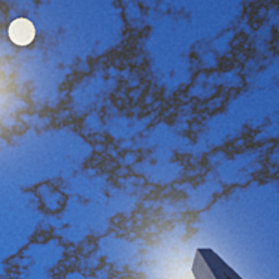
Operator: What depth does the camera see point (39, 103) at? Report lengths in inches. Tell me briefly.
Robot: 14 in or so.
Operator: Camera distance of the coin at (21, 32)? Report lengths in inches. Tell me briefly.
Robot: The depth is 13 in.
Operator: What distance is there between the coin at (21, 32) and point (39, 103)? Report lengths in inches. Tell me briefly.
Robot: Somewhere around 3 in.
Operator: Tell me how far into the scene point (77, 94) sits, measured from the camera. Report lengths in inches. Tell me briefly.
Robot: About 15 in.
